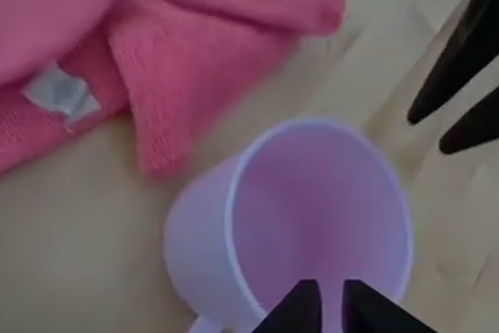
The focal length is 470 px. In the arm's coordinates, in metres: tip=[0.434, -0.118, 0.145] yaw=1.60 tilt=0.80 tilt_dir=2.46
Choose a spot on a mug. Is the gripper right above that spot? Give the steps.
Mug: at (291, 216)
Where the gripper would land: (137, 319)
Error right in the picture ~ 0.067 m
Error up in the picture ~ 0.053 m
Picture right, in the arm's axes = (cos(yaw), sin(yaw)) = (cos(1.60), sin(1.60)) = (-0.029, 1.000)
Picture up, in the arm's axes = (-sin(yaw), cos(yaw)) = (-1.000, -0.029)
Move = error right * picture right + error up * picture up = 0.067 * (-0.029, 1.000) + 0.053 * (-1.000, -0.029) = (-0.055, 0.065) m
Target = tip + move = (0.434, -0.118) + (-0.055, 0.065) = (0.379, -0.053) m
Length of the move = sqrt((-0.055)**2 + 0.065**2) = 0.085 m
Lined up (within 0.02 m)? 0.085 >= 0.02, so no
